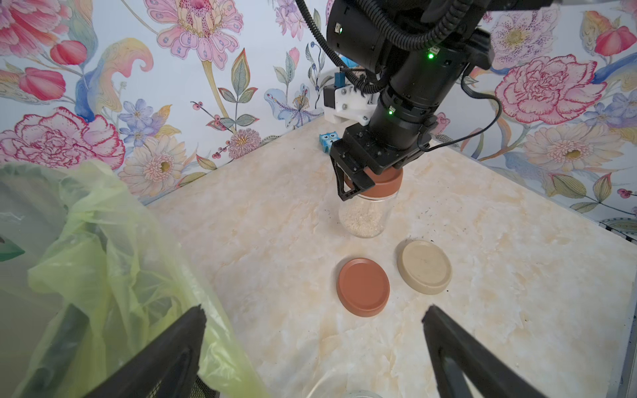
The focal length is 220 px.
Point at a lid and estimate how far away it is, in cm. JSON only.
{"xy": [363, 282], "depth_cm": 35.4}
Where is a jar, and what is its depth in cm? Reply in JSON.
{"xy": [370, 210], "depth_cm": 33.0}
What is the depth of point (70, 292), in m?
0.10
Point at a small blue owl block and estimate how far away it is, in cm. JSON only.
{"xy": [323, 137], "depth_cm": 59.6}
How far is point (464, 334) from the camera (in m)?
0.08
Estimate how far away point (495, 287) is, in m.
0.36
